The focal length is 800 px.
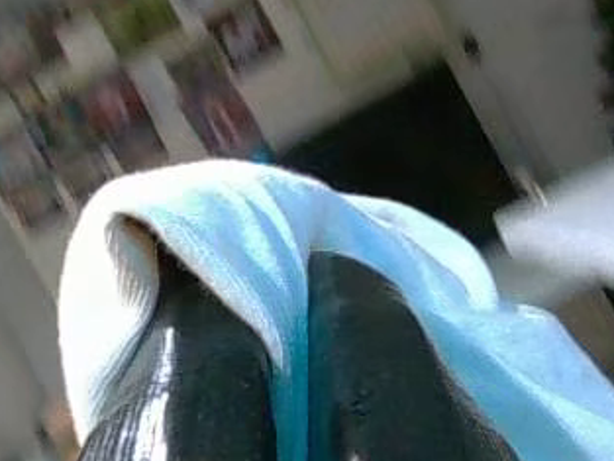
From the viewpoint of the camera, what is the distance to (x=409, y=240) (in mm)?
119

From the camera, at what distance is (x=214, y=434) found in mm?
62

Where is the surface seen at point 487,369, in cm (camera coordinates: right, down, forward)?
(2.4, 1.9, 11.1)

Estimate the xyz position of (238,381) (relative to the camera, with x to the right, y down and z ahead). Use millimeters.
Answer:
(-6, 13, 66)

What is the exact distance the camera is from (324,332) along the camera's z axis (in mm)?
74

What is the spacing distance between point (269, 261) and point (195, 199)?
1.0cm

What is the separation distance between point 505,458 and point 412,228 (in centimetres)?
5.7

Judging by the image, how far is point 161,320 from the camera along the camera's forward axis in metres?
0.073

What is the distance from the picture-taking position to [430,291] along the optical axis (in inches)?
4.65

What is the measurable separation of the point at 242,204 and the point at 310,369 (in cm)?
2.0

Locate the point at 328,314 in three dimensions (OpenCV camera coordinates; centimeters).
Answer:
(0.2, 0.8, 7.6)

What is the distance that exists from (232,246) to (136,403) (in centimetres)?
2.0

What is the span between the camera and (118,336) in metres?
0.076

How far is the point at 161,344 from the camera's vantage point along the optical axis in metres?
0.069

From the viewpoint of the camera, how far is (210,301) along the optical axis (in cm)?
7.3

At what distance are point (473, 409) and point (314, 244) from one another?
3.0 centimetres

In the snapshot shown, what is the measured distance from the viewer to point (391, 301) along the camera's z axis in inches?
3.12
